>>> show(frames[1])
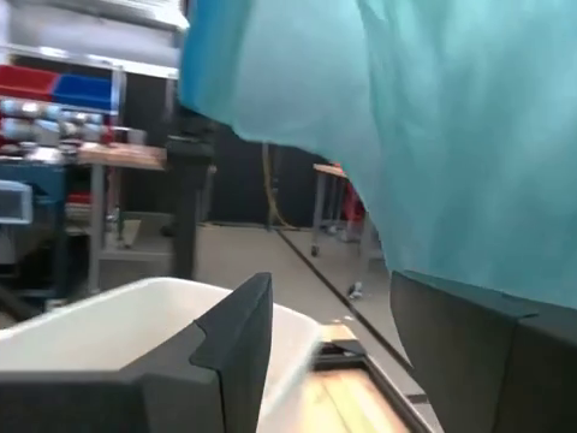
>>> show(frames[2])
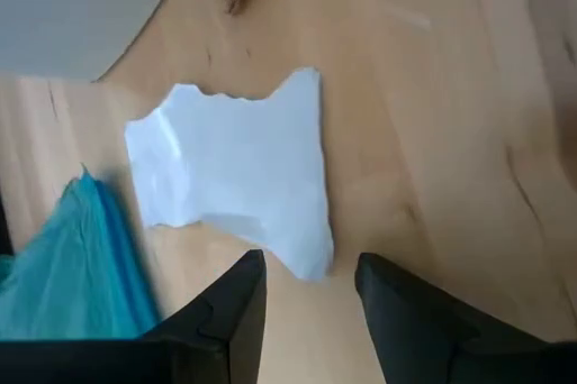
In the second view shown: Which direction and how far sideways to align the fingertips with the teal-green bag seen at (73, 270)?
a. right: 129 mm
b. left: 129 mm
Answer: b.
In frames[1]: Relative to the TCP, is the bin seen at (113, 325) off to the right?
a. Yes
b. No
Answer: b.
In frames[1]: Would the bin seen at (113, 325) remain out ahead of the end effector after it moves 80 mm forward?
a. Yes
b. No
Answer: a.
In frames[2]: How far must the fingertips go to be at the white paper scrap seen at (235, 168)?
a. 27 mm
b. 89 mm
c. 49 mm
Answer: c.
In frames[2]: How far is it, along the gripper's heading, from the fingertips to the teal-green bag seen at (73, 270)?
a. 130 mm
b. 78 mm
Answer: b.
